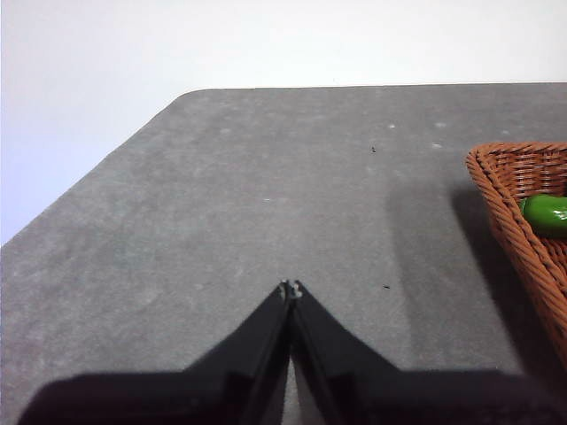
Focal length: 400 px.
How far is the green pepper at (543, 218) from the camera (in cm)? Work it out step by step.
True span ≈ 3.3 cm
Endpoints: (543, 194), (543, 235)
Span in pixels = 235 - 194 = 41 px
Depth = focal length × true span / span in pixels = 400 × 3.3 / 41 = 32.2 cm
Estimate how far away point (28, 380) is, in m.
0.25
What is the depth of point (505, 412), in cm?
5.2
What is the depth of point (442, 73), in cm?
71.8
